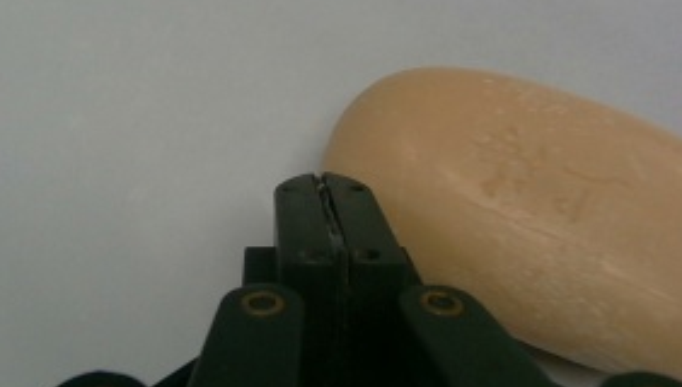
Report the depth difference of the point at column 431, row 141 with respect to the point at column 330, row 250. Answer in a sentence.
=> Subtracting the depth of the point at column 330, row 250 from that of the point at column 431, row 141 gives 0.038 m.
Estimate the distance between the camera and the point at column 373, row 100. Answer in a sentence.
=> The camera is separated from the point at column 373, row 100 by 0.127 m.
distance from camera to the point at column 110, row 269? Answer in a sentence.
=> The point at column 110, row 269 lies at roughly 0.131 m from the camera.
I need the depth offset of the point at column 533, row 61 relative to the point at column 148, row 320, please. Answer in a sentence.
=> Relative to the camera, the point at column 533, row 61 is deeper than the point at column 148, row 320 by 0.033 m.
